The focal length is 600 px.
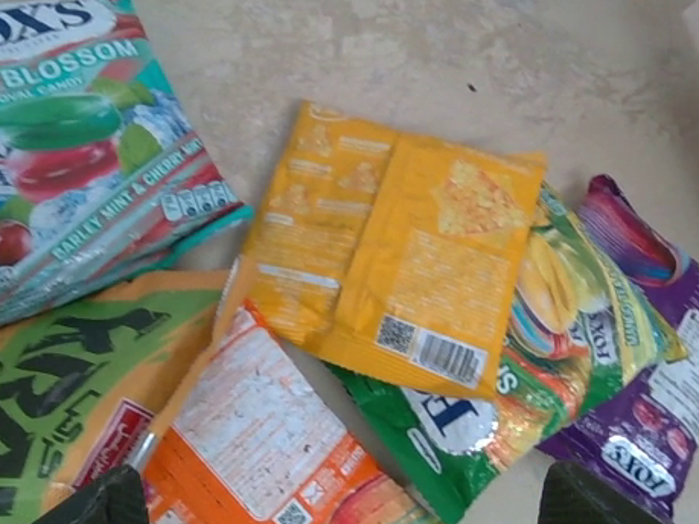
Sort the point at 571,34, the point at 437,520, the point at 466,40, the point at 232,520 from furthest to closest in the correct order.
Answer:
the point at 571,34 > the point at 466,40 > the point at 437,520 > the point at 232,520

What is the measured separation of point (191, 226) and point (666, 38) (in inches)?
15.68

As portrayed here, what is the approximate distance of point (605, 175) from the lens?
366 mm

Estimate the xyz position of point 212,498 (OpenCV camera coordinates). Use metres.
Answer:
(-0.053, 0.092, 0.224)

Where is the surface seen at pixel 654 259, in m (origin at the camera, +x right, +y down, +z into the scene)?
(0.171, -0.001, 0.335)

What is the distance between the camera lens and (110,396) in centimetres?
19.2

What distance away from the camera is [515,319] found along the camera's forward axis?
11.00 inches

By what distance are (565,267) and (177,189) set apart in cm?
19.0

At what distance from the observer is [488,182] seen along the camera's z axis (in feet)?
0.961

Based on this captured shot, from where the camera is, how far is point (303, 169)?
0.299m

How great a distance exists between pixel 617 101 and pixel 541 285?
0.200 m

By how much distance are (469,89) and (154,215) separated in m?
0.219

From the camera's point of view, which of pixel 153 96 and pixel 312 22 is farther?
pixel 312 22

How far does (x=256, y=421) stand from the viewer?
0.787 ft

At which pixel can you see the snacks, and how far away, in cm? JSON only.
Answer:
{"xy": [387, 261], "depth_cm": 26.9}

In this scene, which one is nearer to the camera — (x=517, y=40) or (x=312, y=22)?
(x=312, y=22)

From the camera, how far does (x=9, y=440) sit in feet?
0.588

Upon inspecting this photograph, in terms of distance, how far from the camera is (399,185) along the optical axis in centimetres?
28.7
